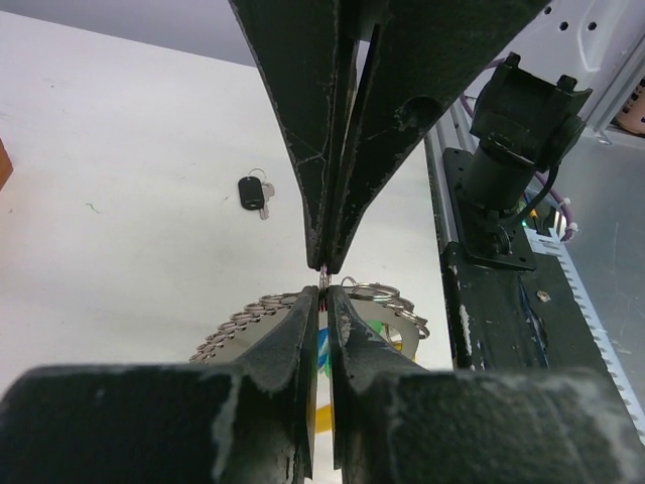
In this photo, of the spot at 389,160 and the spot at 507,100, the one closer to the camera is the spot at 389,160.
The range from the camera to the spot at 576,328 is thirty-two centimetres.
The spot at 60,247 has a depth from the camera of thirty centimetres.
